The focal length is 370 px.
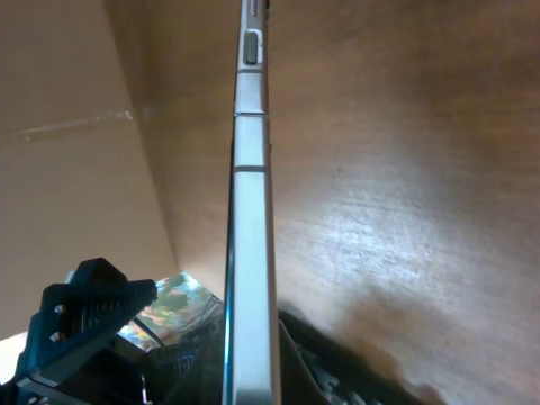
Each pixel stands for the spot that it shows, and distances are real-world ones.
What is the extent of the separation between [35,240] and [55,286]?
0.643 metres

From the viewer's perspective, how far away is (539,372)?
0.230 metres

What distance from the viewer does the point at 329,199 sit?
0.347m

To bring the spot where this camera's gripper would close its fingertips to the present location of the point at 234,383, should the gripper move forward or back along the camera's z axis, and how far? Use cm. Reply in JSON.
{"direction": "back", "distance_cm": 3.2}

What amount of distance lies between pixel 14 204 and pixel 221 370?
0.853 m

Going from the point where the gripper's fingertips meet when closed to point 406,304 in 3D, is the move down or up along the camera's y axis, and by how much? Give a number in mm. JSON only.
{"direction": "down", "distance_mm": 49}

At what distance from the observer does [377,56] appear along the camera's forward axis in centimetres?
25.7

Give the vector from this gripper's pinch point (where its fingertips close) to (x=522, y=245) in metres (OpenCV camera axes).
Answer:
(0.150, -0.010, 0.120)

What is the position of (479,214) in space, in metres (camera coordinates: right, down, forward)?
(0.130, 0.007, 0.231)

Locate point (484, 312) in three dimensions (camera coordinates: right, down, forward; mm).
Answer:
(143, 73, 248)

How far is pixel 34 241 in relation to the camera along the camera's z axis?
2.531 ft

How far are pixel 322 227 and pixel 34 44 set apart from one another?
0.710m

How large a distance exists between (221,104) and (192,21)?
11.4 centimetres

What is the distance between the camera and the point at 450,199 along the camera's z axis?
244 millimetres

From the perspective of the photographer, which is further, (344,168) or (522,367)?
(344,168)

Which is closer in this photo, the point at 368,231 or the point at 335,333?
the point at 368,231

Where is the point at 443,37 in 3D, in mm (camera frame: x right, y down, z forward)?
(101, -96, 216)

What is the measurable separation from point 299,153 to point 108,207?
0.627 meters

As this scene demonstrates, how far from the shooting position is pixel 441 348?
288 millimetres

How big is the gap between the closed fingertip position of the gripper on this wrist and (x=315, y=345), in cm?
38.5

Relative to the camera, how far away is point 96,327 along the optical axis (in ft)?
0.728

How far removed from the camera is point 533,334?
22.5cm

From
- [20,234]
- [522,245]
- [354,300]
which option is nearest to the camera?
[522,245]

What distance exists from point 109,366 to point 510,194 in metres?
0.300

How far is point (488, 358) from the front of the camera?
0.256 m

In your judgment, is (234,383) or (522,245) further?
(522,245)

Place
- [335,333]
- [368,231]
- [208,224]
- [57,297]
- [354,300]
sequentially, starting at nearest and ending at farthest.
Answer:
[57,297], [368,231], [354,300], [335,333], [208,224]
